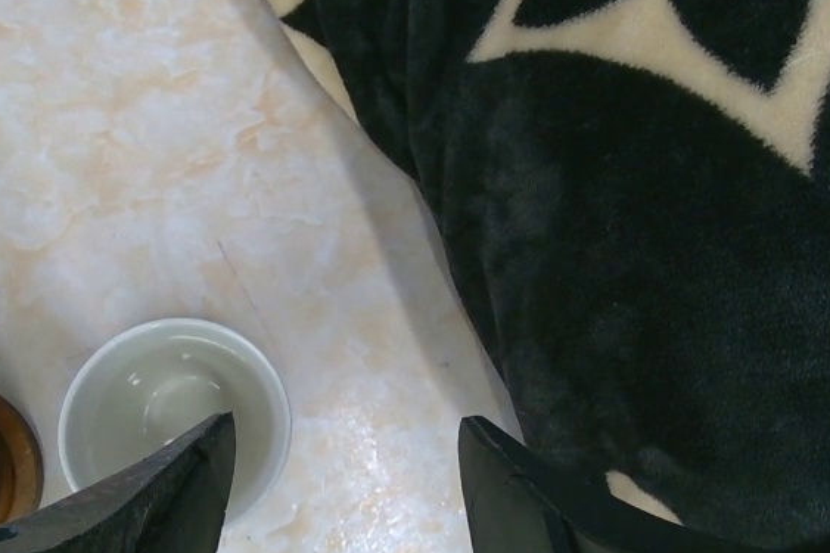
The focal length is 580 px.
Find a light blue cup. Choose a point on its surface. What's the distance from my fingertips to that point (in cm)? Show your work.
Where the fingertips would meet: pixel (346, 428), depth ≈ 14.9 cm
Light blue cup: pixel (170, 404), depth ≈ 31.5 cm
Forward = object depth - fingertip depth = 31.5 - 14.9 = 16.6 cm
Right of the fingertips ≈ -10.1 cm
Down from the fingertips ≈ 1.0 cm
Total distance = √(forward² + right² + down²) = √(16.6² + (-10.1)² + 1.0²) = 19.5 cm
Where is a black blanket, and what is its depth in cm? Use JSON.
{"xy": [628, 286], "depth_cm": 21.0}
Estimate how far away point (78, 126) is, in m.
0.322
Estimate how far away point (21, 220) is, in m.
0.309
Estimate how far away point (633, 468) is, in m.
0.248
